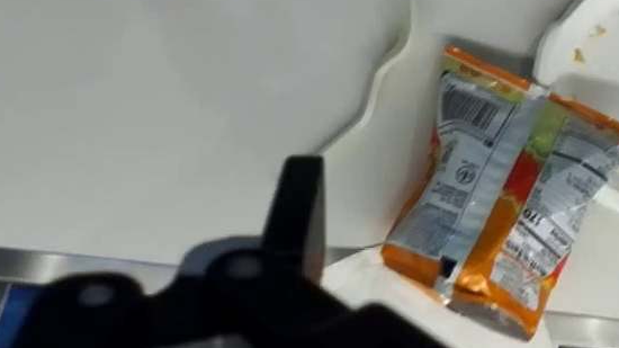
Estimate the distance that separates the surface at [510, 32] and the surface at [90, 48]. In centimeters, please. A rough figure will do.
approx. 24 cm
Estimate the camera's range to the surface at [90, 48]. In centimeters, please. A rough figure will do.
approx. 48 cm
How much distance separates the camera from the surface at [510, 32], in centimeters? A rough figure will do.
approx. 47 cm
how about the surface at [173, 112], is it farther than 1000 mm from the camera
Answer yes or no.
no
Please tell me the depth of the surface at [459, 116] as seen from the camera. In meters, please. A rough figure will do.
approx. 0.43 m
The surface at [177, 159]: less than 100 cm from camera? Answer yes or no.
yes
